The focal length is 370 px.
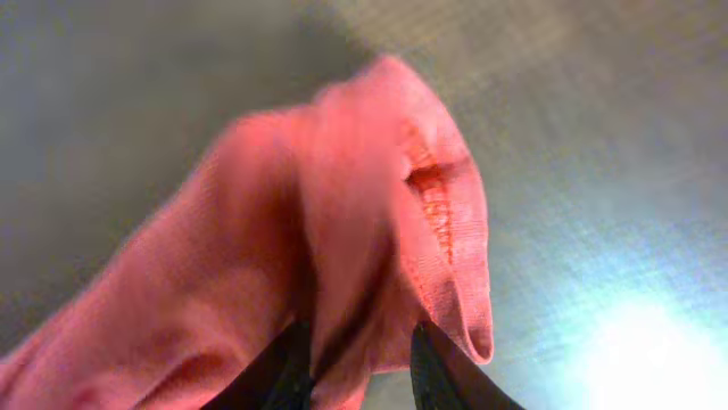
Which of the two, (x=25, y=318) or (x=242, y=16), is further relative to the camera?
(x=25, y=318)

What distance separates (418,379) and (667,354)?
2.36 inches

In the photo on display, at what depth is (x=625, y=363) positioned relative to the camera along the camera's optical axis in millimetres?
89

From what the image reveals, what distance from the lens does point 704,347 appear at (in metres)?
0.086

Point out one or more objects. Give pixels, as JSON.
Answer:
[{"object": "fabric", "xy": [340, 228]}]

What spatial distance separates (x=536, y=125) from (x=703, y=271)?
51 mm

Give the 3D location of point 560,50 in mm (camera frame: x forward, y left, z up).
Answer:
(79, -43, 33)

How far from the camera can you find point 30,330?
10.7 cm

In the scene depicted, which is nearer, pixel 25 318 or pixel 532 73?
pixel 532 73

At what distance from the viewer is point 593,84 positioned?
0.079 meters

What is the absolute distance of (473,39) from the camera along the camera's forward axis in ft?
0.264

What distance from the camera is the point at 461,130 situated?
84 millimetres

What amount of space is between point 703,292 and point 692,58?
5.2 cm

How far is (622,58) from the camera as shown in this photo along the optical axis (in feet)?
0.255

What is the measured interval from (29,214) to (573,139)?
0.141 meters

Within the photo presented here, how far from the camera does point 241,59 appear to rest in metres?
0.087

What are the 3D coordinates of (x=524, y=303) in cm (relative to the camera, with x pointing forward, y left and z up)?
(8.9, -4.0, -2.4)
